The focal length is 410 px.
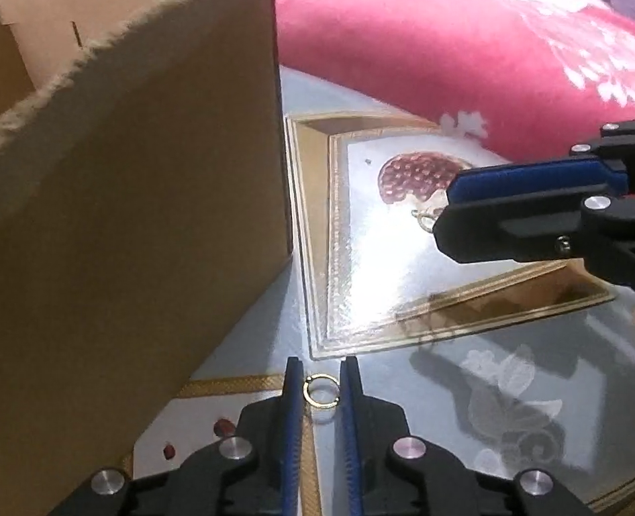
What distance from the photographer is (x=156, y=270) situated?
94mm

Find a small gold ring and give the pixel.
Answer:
(321, 390)

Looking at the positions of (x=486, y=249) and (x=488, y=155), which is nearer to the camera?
(x=486, y=249)

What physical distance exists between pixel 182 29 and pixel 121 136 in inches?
0.91

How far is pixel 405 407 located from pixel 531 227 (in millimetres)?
69

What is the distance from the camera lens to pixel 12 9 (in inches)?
5.88

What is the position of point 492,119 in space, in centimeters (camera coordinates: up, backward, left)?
(9.3, -24.6, -11.5)

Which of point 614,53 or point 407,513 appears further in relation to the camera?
point 614,53

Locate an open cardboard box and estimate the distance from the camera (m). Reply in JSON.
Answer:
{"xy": [52, 219], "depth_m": 0.061}

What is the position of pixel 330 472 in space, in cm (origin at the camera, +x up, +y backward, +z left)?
(-6.5, -11.3, -0.4)

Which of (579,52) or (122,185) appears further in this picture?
(579,52)

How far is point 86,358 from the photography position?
0.271ft

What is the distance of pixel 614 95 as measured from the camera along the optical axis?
202 mm

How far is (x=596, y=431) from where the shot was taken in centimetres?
11.2

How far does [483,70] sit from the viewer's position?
236 mm

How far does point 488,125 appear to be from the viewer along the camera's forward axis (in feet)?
0.820

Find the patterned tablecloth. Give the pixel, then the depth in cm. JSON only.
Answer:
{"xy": [488, 413], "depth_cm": 12.1}

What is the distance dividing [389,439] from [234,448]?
0.033 metres

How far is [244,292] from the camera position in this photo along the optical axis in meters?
0.139

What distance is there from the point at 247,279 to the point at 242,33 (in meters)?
0.080
